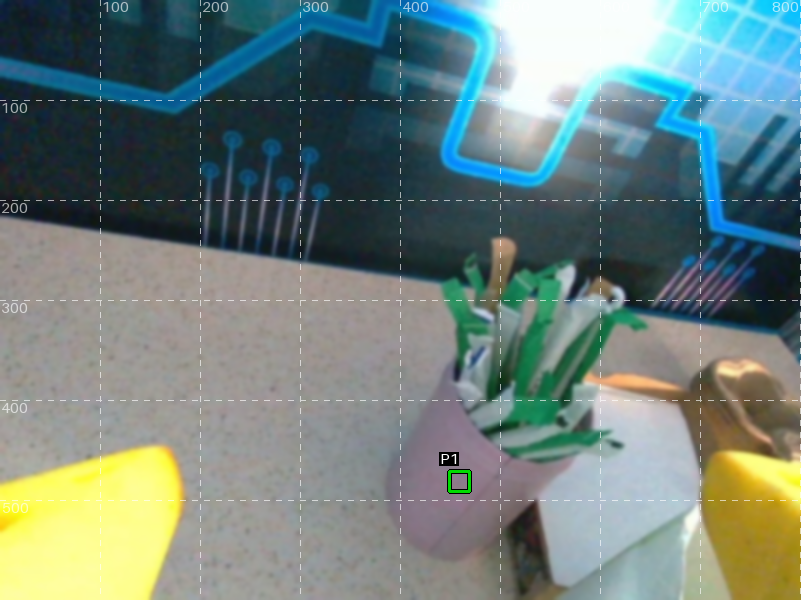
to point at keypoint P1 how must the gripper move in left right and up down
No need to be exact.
1 cm right, 19 cm down
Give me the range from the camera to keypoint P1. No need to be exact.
34 cm
